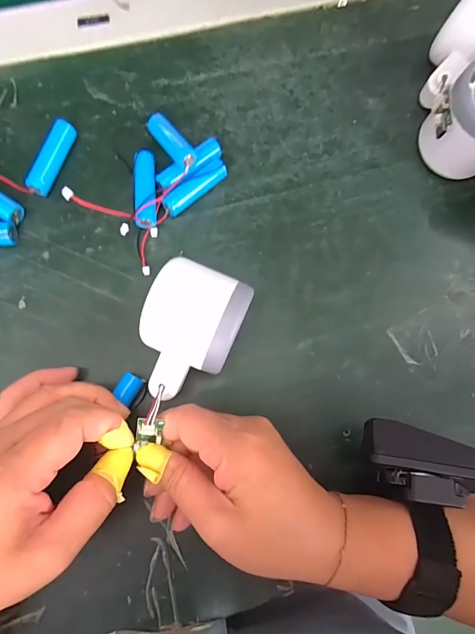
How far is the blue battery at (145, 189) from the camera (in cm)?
25.8
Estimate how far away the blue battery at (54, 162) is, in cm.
25.6
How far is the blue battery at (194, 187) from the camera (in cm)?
26.4
